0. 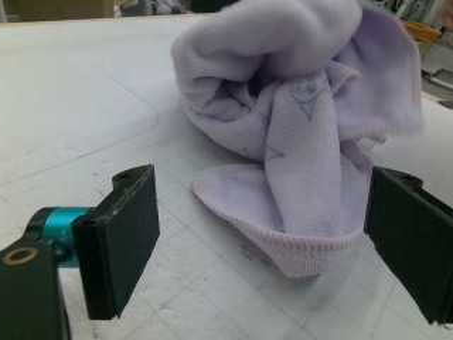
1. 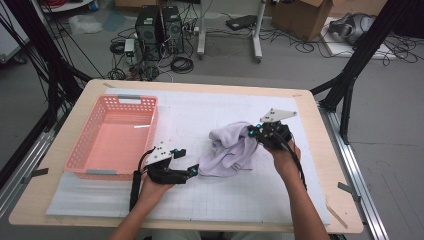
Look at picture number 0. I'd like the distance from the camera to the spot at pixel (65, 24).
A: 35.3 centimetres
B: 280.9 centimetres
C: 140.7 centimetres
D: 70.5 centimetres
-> A
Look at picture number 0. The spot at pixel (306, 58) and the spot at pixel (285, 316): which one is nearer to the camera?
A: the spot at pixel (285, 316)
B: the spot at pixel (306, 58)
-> A
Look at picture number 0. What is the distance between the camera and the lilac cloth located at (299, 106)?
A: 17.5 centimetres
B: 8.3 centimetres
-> A
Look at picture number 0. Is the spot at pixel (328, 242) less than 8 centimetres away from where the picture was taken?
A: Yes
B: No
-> B
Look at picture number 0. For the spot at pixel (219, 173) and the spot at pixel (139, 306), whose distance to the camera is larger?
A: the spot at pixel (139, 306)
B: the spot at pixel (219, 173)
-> B
